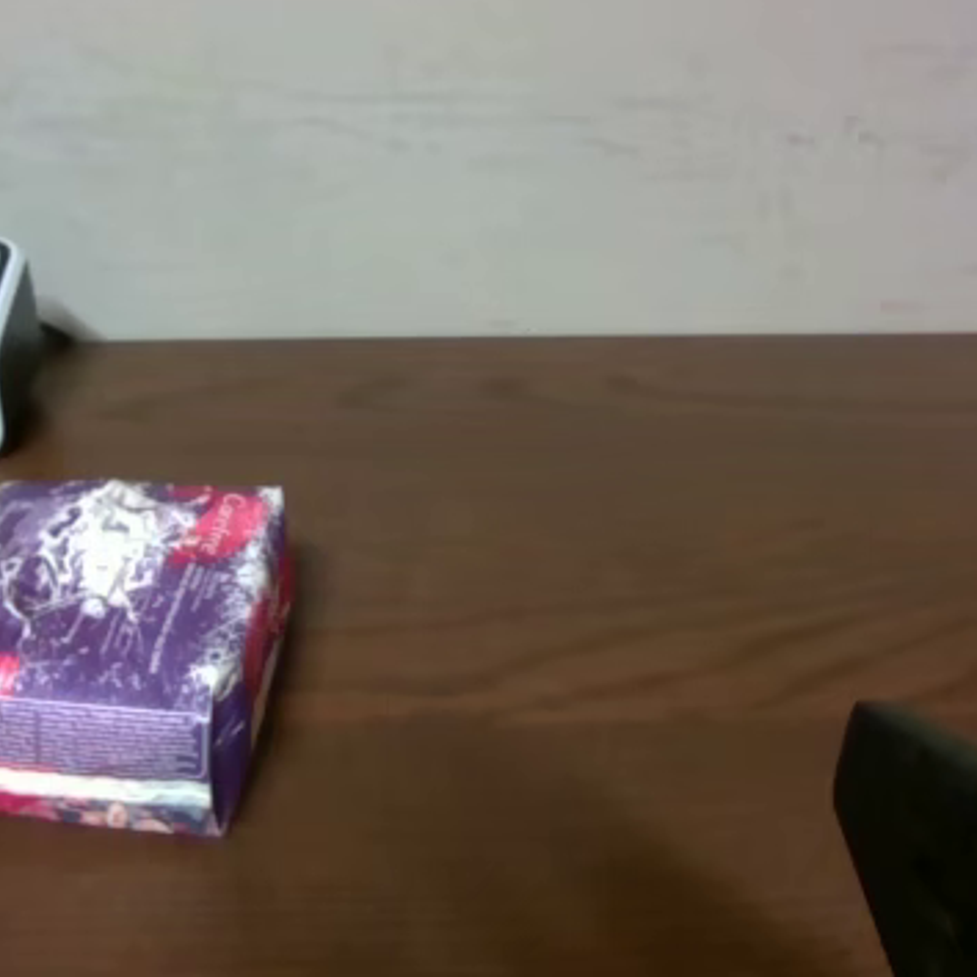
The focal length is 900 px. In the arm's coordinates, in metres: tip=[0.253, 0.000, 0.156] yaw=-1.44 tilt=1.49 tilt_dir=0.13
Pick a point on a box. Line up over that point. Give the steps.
Box: pixel (86, 647)
Going straight down, the gripper lands: below the picture
Gap right in the picture ≈ -0.085 m
Gap up in the picture ≈ 0.141 m
Picture right, in the arm's axes = (cos(yaw), sin(yaw)) = (cos(-1.44), sin(-1.44)) = (0.130, -0.991)
Picture up, in the arm's axes = (-sin(yaw), cos(yaw)) = (0.991, 0.130)
Move = gap right * picture right + gap up * picture up = -0.085 * (0.130, -0.991) + 0.141 * (0.991, 0.130) = (0.129, 0.103) m
New position = tip + move = (0.253, 0.000) + (0.129, 0.103) = (0.382, 0.103) m
Length of the move = sqrt(0.129^2 + 0.103^2) = 0.165 m
Already lined up (within 0.02 m)? 0.165 >= 0.02, so no
